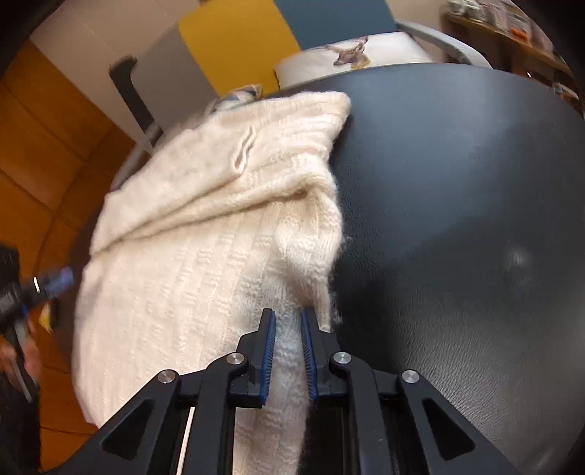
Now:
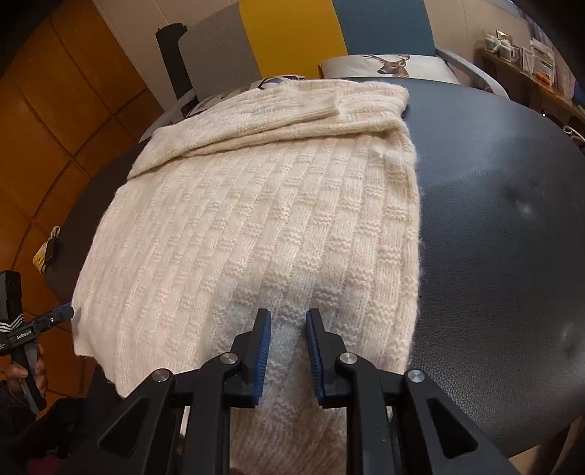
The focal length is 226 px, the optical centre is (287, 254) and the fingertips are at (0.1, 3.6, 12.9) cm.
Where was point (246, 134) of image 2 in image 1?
[157, 217]
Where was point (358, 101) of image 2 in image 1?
[269, 142]
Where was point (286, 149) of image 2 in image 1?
[191, 239]
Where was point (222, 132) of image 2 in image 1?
[140, 214]
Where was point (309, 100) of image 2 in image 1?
[214, 155]
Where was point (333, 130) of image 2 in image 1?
[232, 206]
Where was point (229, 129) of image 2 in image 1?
[145, 210]
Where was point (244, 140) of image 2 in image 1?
[157, 225]
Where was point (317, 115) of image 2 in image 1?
[215, 183]
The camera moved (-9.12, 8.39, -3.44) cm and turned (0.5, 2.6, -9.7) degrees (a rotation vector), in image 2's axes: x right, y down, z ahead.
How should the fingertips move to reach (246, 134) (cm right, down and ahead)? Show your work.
In image 1: (157, 217)
Lens distortion: too large to triangulate
Estimated depth ≈ 24.3 cm
Right of the camera ≈ -5.0 cm
Down from the camera ≈ -14.6 cm
Offset = (right, down, depth) - fingertips = (-5.0, -14.6, 24.3) - (0.1, 3.6, 12.9) = (-5.1, -18.2, 11.4) cm
Between the fingers? no
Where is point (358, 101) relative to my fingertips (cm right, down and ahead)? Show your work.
In image 1: (269, 142)
Lens distortion: too large to triangulate
Estimated depth ≈ 21.1 cm
Right of the camera ≈ 8.4 cm
Down from the camera ≈ -18.0 cm
Offset = (right, down, depth) - fingertips = (8.4, -18.0, 21.1) - (0.1, 3.6, 12.9) = (8.3, -21.6, 8.2) cm
Between the fingers? no
